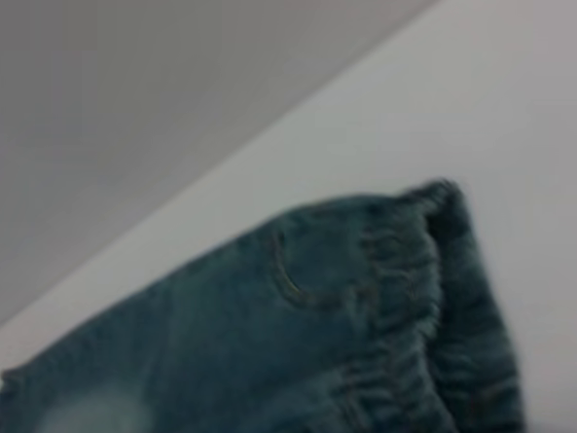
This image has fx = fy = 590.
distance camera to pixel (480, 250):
29.7 cm
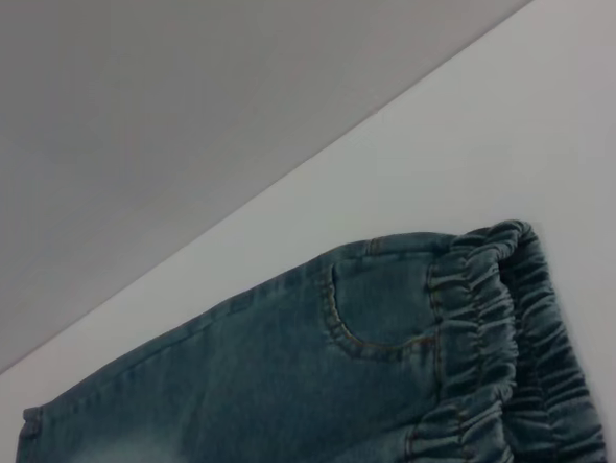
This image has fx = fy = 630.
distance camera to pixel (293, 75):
42.8 cm
